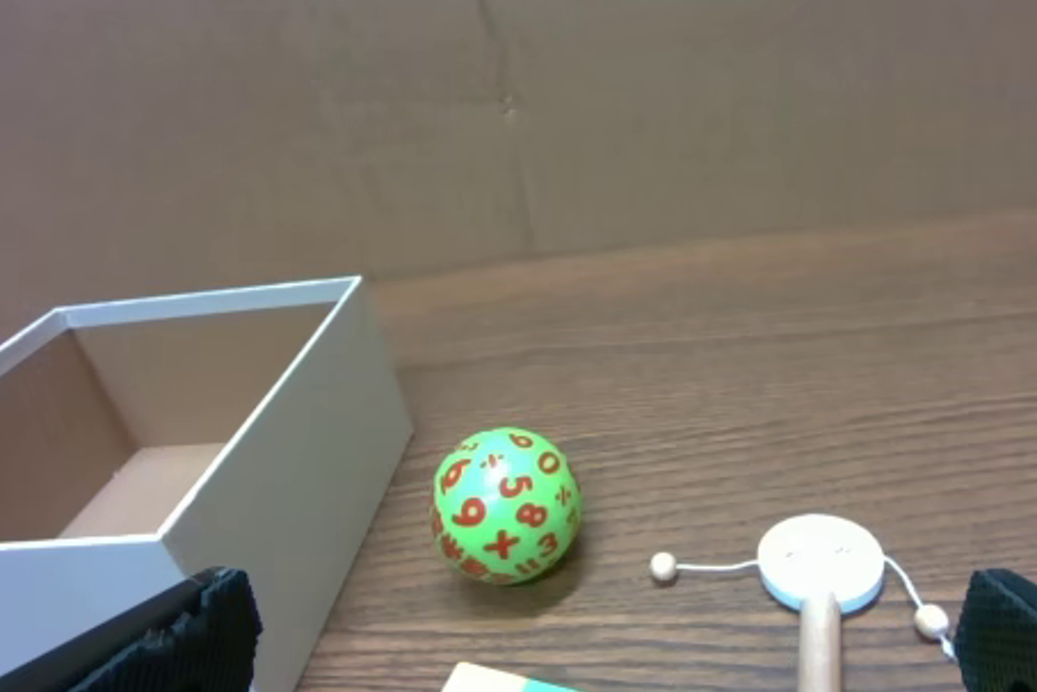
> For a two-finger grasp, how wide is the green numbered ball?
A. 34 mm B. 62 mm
B
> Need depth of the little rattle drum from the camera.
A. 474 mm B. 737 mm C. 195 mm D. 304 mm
D
